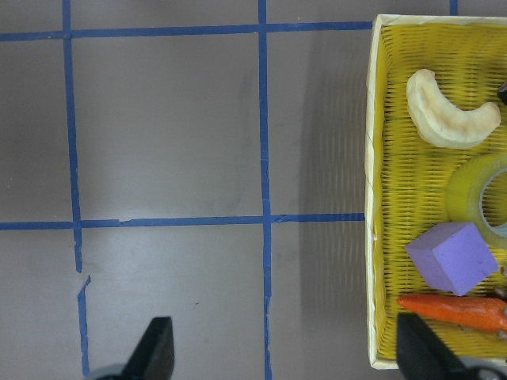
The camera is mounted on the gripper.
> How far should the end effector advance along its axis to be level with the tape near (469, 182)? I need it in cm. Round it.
Estimated 26 cm.
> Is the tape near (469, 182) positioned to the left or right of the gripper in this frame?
Easy: right.
